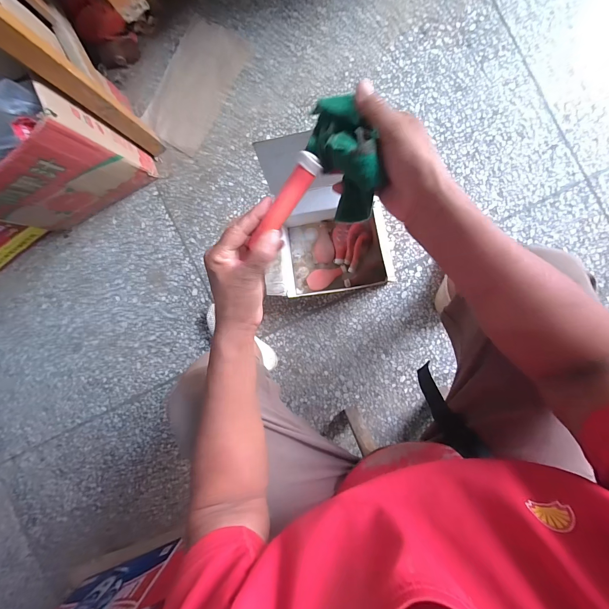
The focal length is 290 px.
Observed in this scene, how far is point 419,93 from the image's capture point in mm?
730

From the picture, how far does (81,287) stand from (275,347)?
0.636m

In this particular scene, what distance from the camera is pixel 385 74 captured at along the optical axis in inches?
29.08

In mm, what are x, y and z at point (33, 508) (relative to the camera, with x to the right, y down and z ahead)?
(-900, 679, 962)

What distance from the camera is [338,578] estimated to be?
0.200 m

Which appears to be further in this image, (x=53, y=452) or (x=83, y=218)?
(x=53, y=452)

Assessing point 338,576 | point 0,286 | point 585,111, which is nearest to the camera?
point 338,576

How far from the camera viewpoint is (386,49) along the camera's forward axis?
73.7cm

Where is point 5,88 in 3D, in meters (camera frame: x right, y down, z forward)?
(-0.546, -0.394, 0.527)

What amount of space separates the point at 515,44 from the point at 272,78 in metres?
0.602

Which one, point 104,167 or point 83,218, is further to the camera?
point 83,218

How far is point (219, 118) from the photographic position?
0.798 metres

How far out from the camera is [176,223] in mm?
834

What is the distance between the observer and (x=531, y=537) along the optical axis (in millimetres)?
176

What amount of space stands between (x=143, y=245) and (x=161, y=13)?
0.641m

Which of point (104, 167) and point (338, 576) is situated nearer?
point (338, 576)

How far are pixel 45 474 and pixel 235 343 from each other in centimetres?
115.0

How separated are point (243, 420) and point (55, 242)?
939 mm

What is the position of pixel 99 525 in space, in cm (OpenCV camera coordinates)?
(-67.5, 72.5, 95.0)

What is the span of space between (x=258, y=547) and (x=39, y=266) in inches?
42.54

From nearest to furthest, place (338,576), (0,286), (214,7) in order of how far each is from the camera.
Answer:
(338,576), (214,7), (0,286)

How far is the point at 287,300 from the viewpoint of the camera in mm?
797

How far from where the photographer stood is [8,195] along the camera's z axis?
63.2 cm
